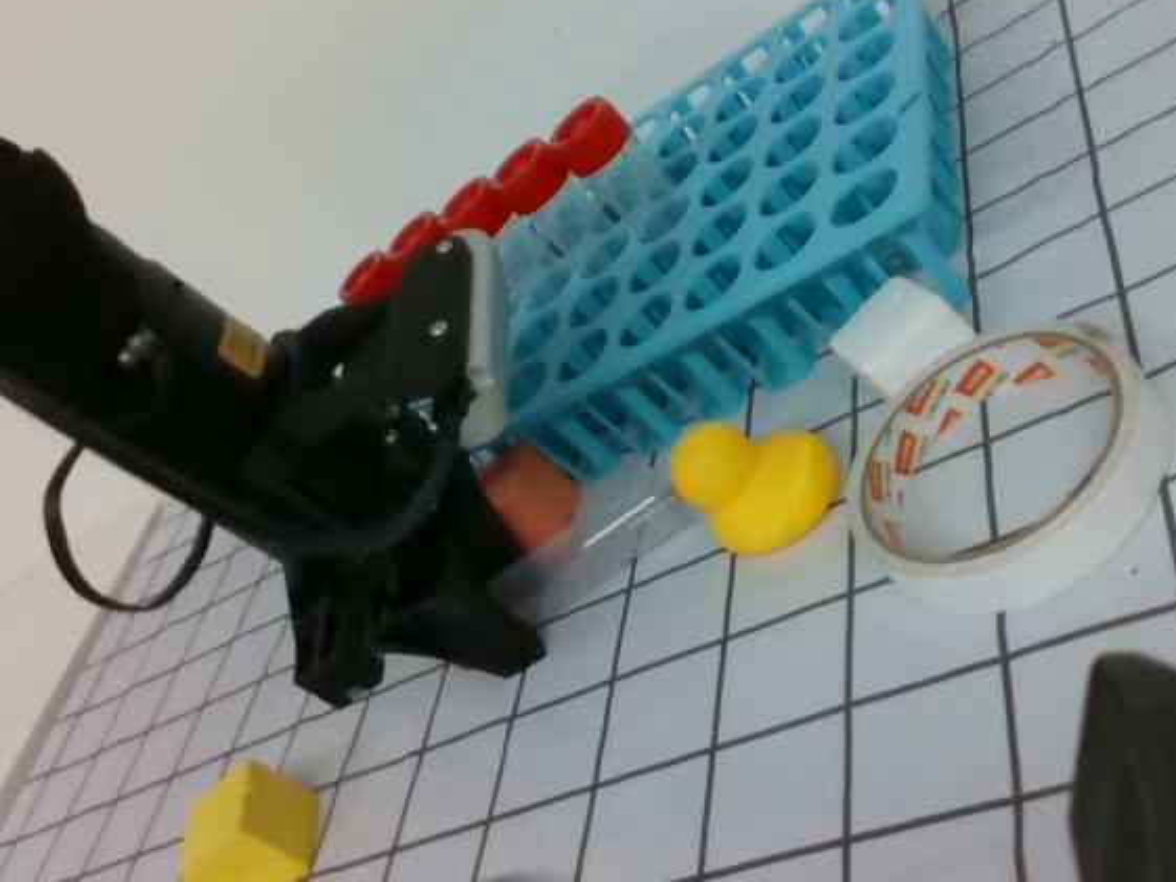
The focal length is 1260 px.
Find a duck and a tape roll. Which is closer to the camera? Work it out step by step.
Duck: pixel (766, 489), depth ≈ 36.8 cm
Tape roll: pixel (1009, 572), depth ≈ 30.7 cm
Depths: 30.7 < 36.8
Closer to the camera: tape roll
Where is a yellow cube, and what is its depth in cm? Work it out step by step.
Pixel: (254, 824)
Endpoints: (189, 821), (317, 821)
Size in pixels = 317 − 189 = 128 px
Actual size ≈ 4.2 cm
Distance = focal length × actual size / size in pixels = 1260 × 4.2 / 128 = 41.3 cm
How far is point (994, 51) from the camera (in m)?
0.48
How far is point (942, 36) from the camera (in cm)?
51.5
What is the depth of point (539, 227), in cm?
48.3
